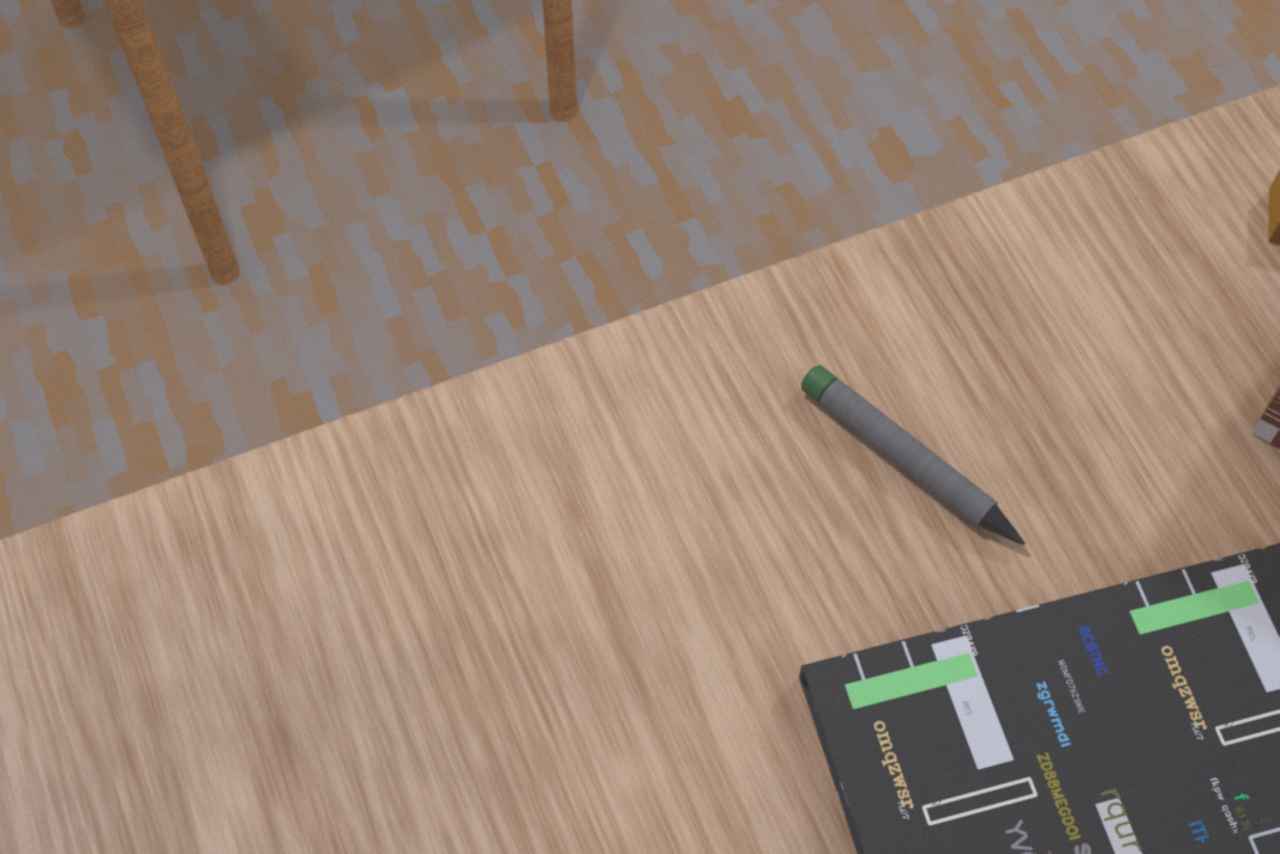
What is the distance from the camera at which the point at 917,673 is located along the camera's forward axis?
0.504 m

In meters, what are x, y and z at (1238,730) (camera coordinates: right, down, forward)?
(0.171, 0.087, 0.496)

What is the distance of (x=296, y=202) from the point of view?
1.726 meters

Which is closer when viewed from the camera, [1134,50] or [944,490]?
[944,490]

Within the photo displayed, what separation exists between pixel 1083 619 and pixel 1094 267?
0.441 ft

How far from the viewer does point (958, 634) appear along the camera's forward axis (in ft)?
1.673

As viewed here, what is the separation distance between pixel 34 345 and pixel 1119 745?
4.472 ft

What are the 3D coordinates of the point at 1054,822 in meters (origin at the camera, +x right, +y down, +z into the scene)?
(0.115, 0.110, 0.483)

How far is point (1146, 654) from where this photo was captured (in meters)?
0.507

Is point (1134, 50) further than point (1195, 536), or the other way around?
point (1134, 50)

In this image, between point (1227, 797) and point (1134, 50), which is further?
point (1134, 50)

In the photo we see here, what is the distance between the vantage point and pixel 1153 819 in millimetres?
483

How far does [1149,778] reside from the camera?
1.605ft

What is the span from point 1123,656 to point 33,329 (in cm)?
136.3

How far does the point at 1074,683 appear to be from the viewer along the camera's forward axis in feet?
1.649

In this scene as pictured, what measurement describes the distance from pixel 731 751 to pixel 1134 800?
0.373 feet

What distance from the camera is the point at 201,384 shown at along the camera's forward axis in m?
1.625
